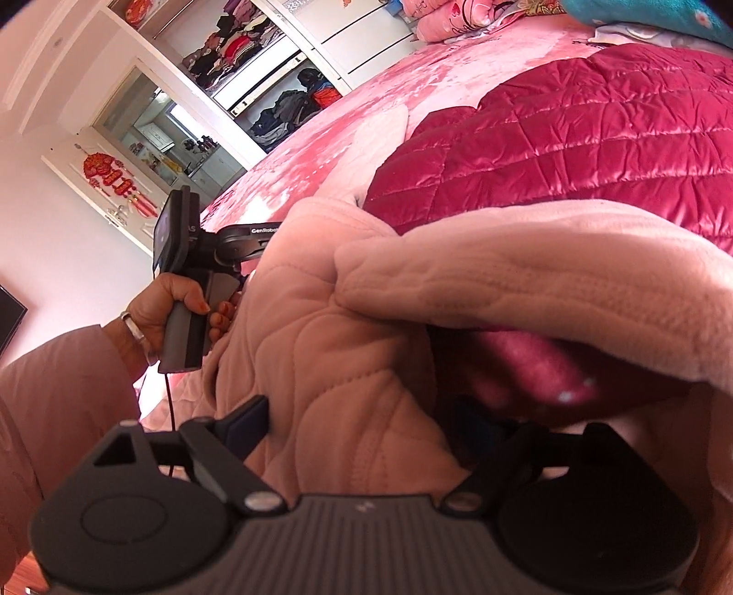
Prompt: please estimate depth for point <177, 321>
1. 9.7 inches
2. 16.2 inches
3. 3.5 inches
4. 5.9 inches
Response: 1. 9.7 inches

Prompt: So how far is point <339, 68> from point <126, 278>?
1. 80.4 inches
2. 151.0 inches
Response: 1. 80.4 inches

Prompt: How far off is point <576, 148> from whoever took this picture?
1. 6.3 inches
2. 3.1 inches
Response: 1. 6.3 inches

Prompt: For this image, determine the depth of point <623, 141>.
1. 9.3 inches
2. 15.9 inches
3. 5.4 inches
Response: 3. 5.4 inches

